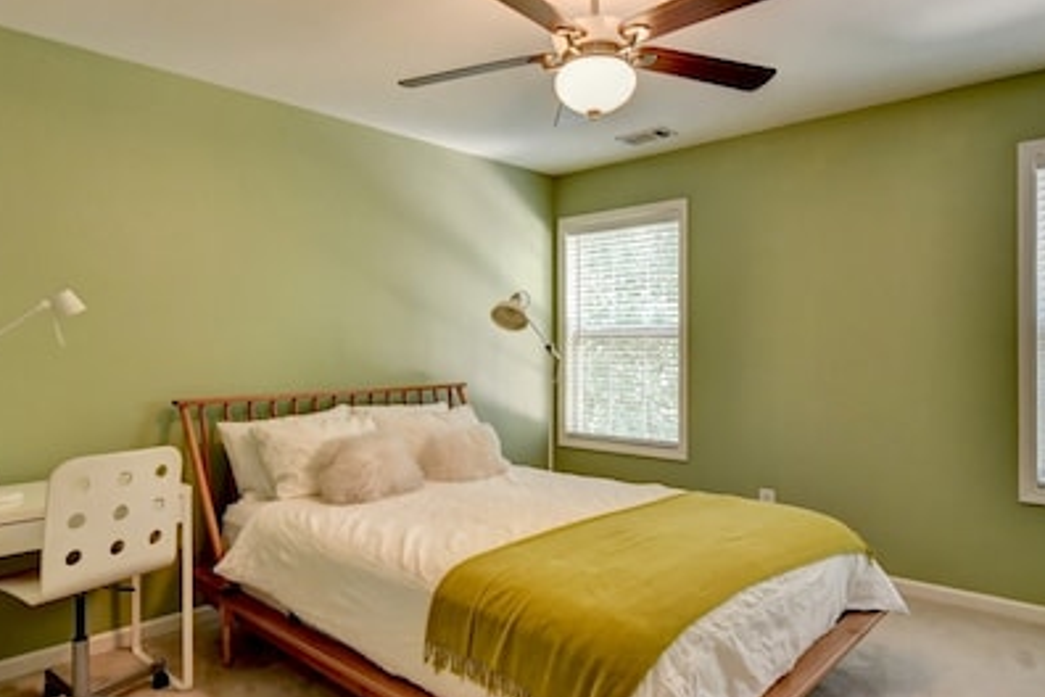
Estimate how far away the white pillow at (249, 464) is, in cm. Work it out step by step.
Opposite edges: (240, 421), (253, 498)
Physical span ~ 36.4 cm
Span in pixels = sqrt((253 - 240)**2 + (498 - 421)**2) = 78 px
Focal length ~ 700 px
Depth = focal length * physical span / span in pixels = 700 * 36.4 / 78 = 326.7 cm
